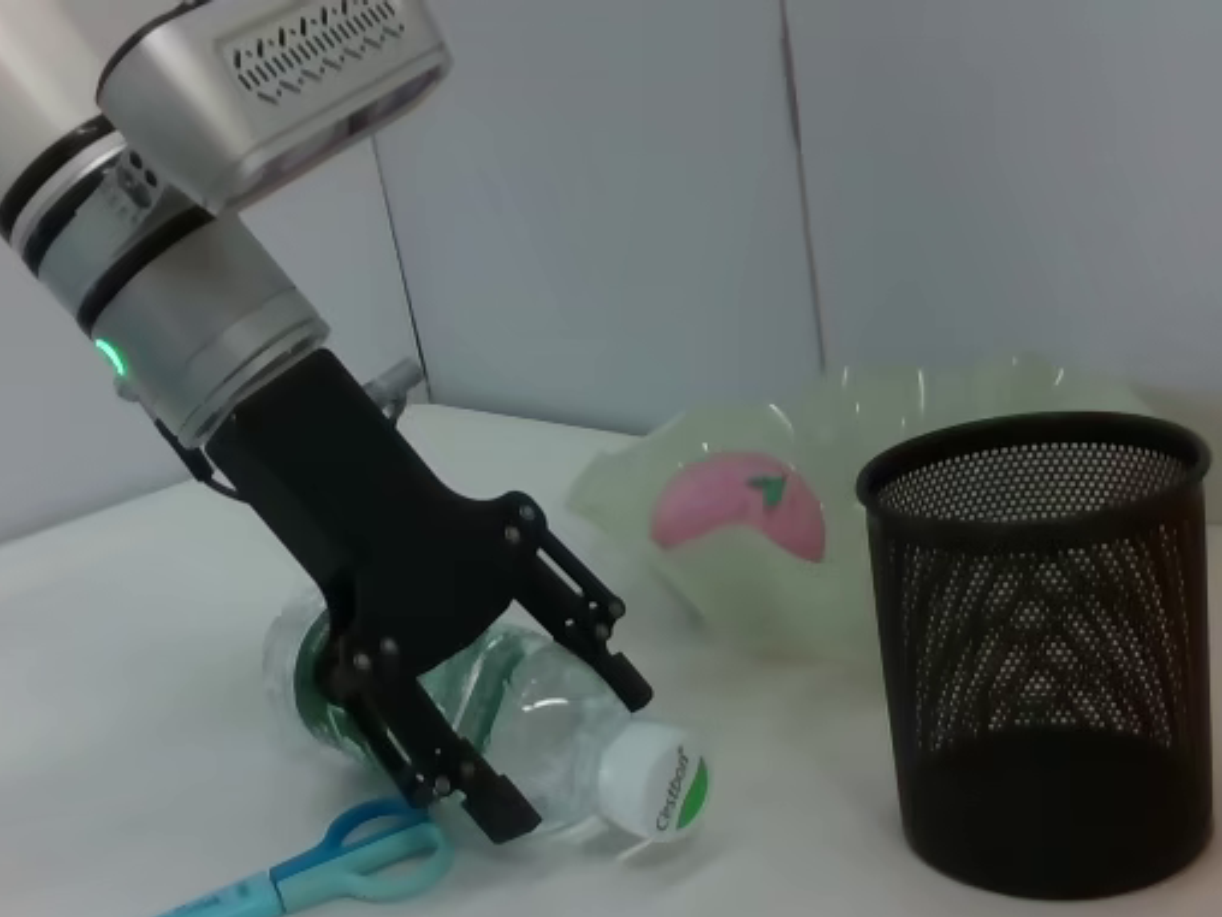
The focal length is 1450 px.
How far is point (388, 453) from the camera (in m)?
0.407
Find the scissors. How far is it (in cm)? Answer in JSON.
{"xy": [340, 867], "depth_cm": 44.5}
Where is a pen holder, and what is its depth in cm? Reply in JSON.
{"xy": [1040, 564], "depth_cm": 33.9}
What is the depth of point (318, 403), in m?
0.401
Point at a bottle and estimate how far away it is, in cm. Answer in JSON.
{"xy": [595, 768], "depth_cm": 42.2}
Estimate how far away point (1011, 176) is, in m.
0.580
